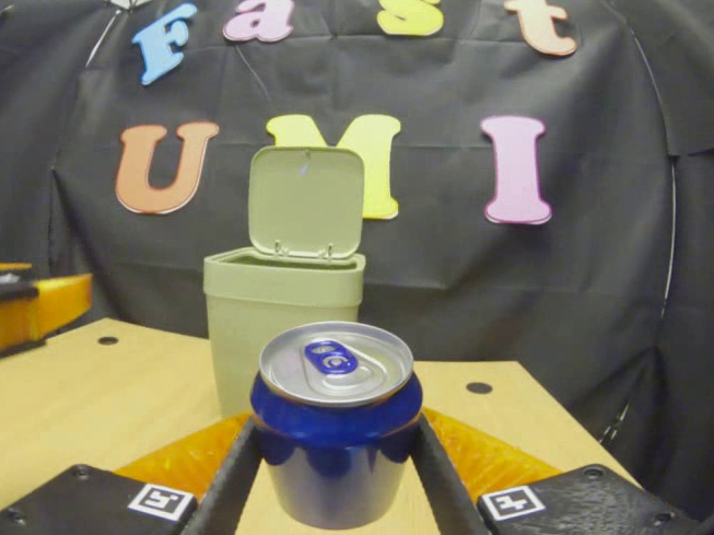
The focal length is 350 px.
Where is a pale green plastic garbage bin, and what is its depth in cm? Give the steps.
Position in the image: (281, 285)
Edge pixels: (203, 281), (362, 281)
Apparent size = 362 - 203 = 159 px
Physical size ~ 19.6 cm
Distance = focal length * physical size / apparent size = 350 * 19.6 / 159 = 43.1 cm
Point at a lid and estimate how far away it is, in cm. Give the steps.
Position in the image: (306, 178)
Edge pixels: (248, 201), (362, 203)
Apparent size = sqrt((362 - 248)**2 + (203 - 201)**2) = 114 px
Physical size ~ 19.3 cm
Distance = focal length * physical size / apparent size = 350 * 19.3 / 114 = 59.3 cm
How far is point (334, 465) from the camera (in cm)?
9.6
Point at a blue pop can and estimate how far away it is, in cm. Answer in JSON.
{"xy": [335, 392], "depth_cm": 10.3}
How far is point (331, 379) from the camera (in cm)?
10.9
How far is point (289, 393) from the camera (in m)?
0.101
